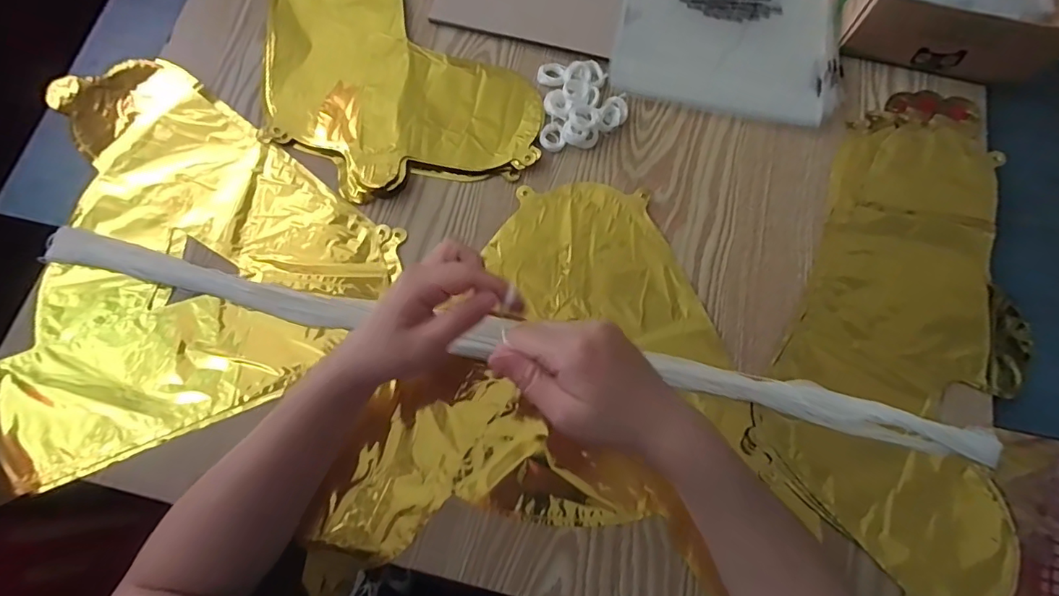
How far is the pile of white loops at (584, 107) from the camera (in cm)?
47.2
